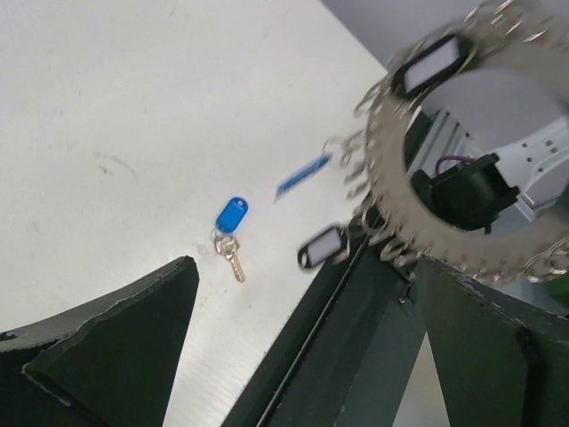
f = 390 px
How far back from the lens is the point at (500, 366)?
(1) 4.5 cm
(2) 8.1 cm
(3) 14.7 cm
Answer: (2)
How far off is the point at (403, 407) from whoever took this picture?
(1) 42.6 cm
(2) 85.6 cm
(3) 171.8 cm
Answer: (1)
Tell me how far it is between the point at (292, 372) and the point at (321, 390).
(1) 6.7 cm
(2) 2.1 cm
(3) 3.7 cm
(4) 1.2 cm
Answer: (3)
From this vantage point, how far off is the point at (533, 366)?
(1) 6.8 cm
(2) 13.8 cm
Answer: (1)
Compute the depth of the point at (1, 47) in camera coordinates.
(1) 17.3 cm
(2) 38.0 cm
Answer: (2)
